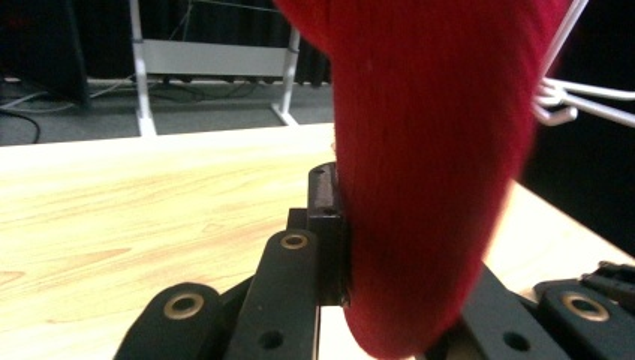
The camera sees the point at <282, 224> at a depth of 34.8 cm.
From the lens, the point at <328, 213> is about 8.4 cm away.
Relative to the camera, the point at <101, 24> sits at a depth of 155.3 cm.
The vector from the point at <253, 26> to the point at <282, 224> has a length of 168.3 cm.
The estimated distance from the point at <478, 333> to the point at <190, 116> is 178.4 cm.
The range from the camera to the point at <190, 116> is 166.5 cm.
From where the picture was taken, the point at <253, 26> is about 175.1 cm away.
